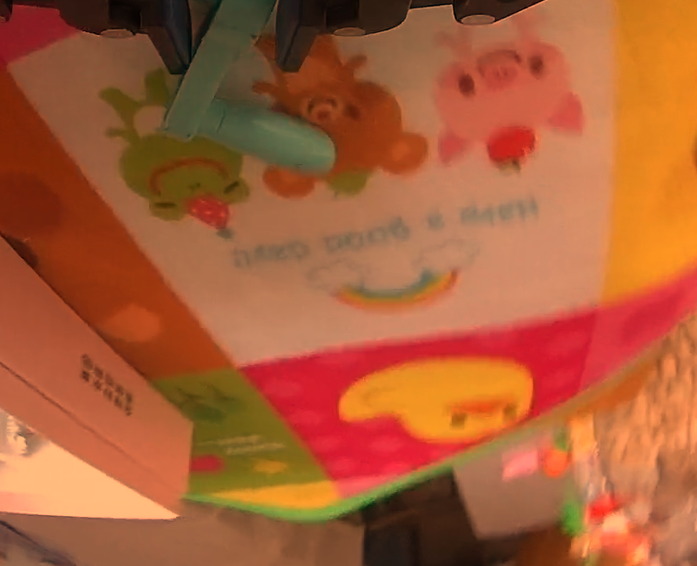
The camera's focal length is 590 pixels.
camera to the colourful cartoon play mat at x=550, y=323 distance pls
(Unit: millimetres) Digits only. 298
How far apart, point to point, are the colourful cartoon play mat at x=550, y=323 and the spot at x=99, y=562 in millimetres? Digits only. 1306
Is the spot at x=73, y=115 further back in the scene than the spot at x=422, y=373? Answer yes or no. no
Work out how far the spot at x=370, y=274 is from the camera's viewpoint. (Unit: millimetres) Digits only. 256
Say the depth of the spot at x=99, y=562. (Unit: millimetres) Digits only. 1202
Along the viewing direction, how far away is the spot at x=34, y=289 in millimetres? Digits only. 238
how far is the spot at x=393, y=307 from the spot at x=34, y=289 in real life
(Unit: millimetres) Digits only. 166
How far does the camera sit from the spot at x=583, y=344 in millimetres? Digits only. 318
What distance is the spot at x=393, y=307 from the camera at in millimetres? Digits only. 277
